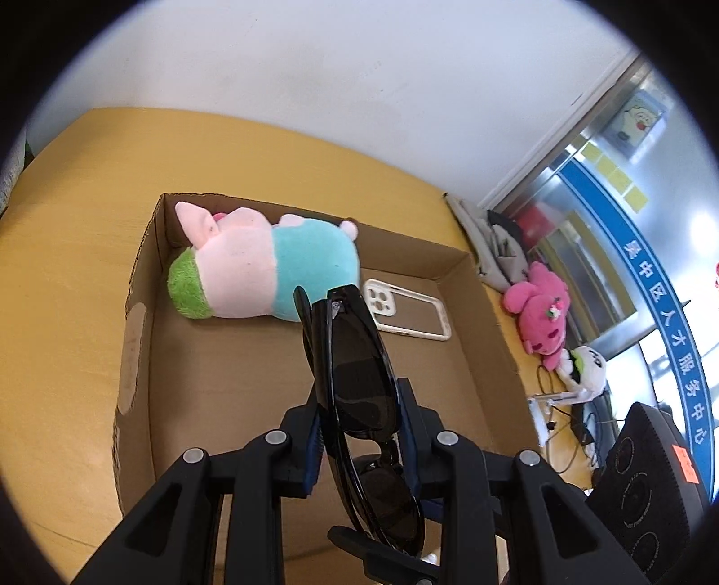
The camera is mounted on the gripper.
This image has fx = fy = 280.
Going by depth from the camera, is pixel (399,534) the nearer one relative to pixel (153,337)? yes
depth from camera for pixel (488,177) around 784 millimetres
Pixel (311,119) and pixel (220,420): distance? around 655 millimetres
